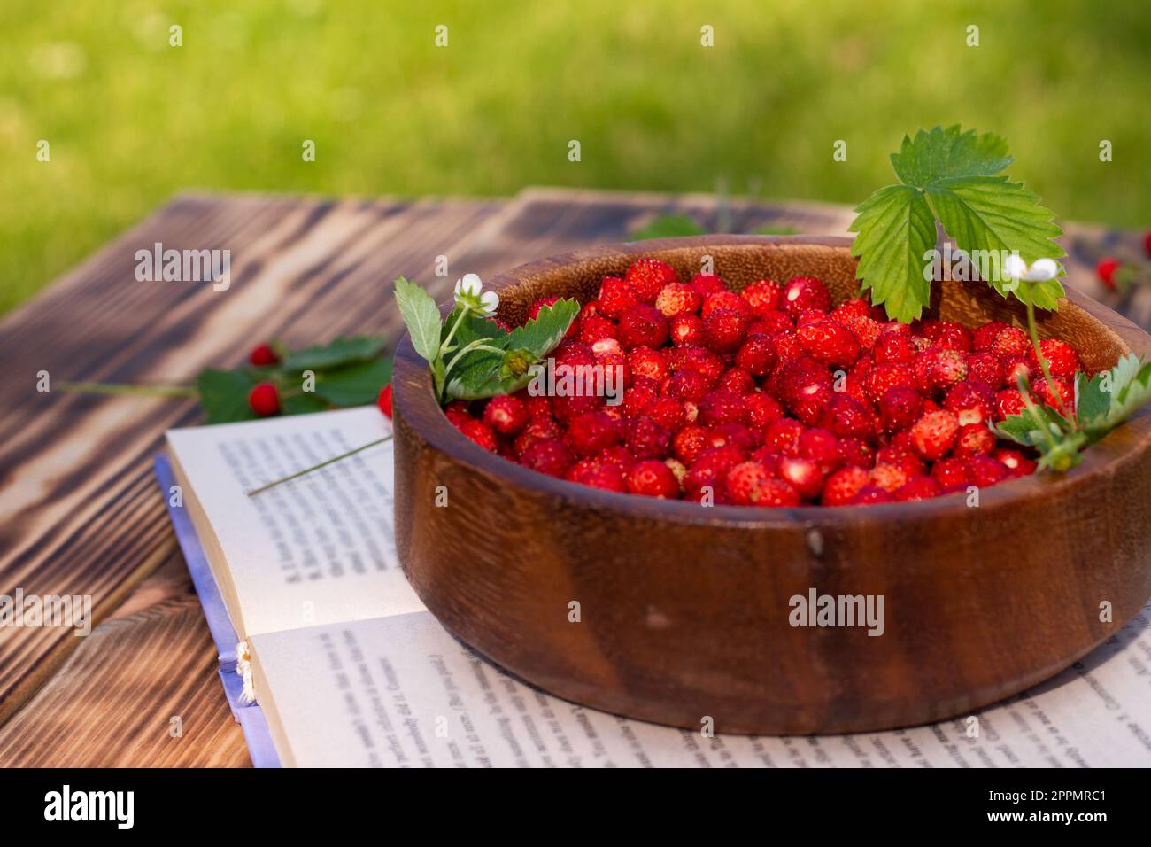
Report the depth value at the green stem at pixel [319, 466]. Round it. Approximately 0.73 m.
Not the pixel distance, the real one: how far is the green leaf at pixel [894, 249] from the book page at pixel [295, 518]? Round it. Approximately 0.21 m.
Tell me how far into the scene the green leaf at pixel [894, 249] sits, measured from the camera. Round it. Approximately 0.70 m.
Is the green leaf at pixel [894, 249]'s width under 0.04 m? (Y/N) Y.
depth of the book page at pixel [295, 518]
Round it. Approximately 0.72 m.
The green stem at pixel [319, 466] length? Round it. Approximately 0.05 m.
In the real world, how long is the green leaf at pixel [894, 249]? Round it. Approximately 0.04 m.
